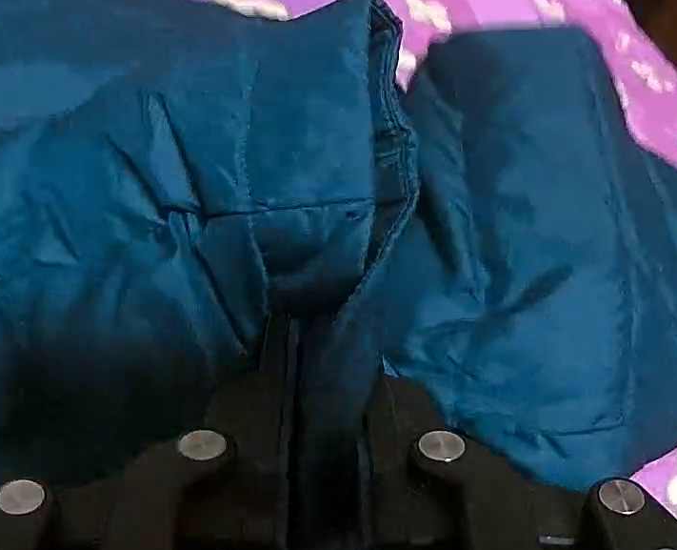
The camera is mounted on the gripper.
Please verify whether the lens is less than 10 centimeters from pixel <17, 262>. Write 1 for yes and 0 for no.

0

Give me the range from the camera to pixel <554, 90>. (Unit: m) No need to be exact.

about 0.22 meters

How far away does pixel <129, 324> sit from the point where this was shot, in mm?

about 141 millimeters

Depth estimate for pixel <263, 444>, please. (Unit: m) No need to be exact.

about 0.08 meters

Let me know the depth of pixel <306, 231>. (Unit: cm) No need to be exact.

about 13 centimeters

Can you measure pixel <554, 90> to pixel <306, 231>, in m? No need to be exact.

about 0.14 meters

